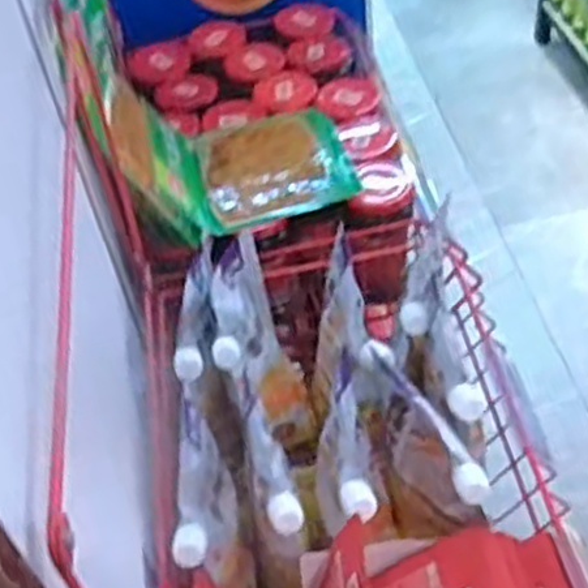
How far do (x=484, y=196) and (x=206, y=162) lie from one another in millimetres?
1562

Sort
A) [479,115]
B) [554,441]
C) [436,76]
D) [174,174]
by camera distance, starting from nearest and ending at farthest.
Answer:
1. [174,174]
2. [554,441]
3. [479,115]
4. [436,76]

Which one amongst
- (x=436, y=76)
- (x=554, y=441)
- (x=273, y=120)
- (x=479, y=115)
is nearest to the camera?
(x=273, y=120)

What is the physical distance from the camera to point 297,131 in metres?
0.83

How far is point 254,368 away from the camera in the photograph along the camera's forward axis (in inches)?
27.40

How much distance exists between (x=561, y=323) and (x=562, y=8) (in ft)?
3.13

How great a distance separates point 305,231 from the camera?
78.5 cm

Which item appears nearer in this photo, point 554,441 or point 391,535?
point 391,535

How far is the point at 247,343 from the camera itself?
0.69 metres

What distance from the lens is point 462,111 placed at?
2429mm

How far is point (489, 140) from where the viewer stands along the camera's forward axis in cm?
232.8

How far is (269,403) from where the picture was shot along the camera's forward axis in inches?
27.85

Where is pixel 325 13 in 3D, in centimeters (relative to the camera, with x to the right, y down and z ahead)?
(3.4, -30.9, 98.3)

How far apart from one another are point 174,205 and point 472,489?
1.097ft

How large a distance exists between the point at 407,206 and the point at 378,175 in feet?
0.13

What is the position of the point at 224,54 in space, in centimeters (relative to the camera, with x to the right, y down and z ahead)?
(-7.3, -25.5, 94.3)

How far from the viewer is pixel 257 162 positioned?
0.81 meters

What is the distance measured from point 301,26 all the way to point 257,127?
0.18 meters

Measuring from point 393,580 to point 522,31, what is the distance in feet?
7.68

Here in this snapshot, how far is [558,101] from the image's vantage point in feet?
8.33

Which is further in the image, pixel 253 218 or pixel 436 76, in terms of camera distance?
pixel 436 76

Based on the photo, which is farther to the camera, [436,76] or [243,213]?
[436,76]

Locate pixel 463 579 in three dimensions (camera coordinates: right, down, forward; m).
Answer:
(0.110, 0.186, 0.574)
